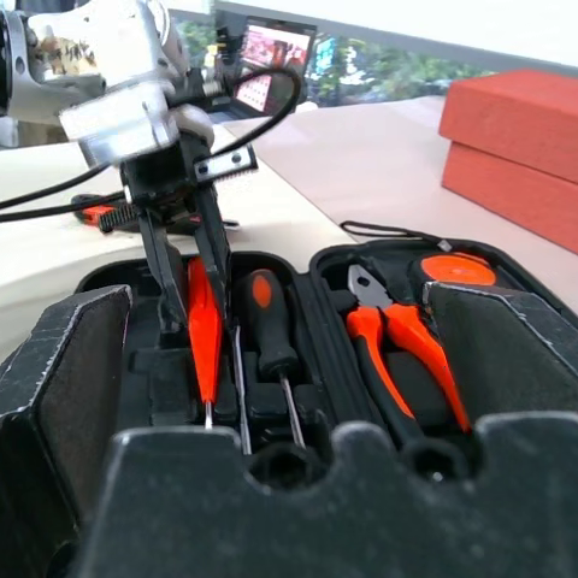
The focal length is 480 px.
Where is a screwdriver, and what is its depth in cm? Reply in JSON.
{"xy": [265, 298], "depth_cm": 28.9}
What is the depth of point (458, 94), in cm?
43.2
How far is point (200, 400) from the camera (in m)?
0.237
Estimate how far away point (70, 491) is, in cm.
6.4
